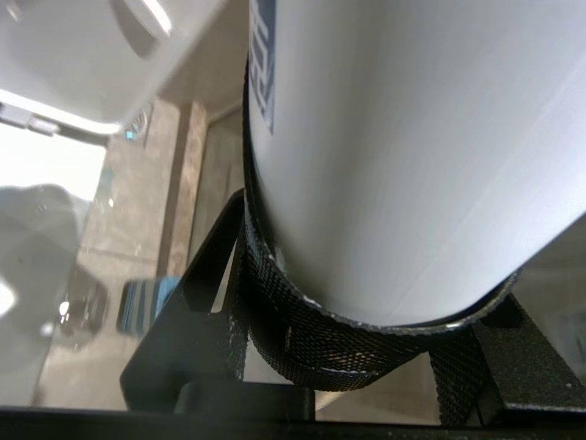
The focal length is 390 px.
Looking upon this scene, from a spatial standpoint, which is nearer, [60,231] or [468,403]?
[468,403]

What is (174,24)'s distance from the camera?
25.4 cm

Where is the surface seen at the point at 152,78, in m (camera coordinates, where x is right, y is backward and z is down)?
(-0.107, -0.298, -0.107)

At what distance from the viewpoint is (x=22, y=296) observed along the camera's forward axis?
362 millimetres

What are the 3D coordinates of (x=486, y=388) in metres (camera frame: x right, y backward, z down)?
(0.037, -0.074, 0.032)

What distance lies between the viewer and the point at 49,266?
1.226 ft

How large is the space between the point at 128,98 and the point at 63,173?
123 millimetres

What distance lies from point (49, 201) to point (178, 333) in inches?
14.26

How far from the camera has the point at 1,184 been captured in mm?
345

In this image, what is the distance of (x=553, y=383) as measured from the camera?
72 millimetres

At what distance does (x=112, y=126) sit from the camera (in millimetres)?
345

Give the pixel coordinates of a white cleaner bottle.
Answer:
[426, 153]

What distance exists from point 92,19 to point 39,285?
25.1 cm

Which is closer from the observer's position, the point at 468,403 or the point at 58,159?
the point at 468,403

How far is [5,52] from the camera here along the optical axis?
262 millimetres

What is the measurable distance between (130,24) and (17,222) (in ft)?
0.720

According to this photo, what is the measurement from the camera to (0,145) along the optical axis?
0.343 metres
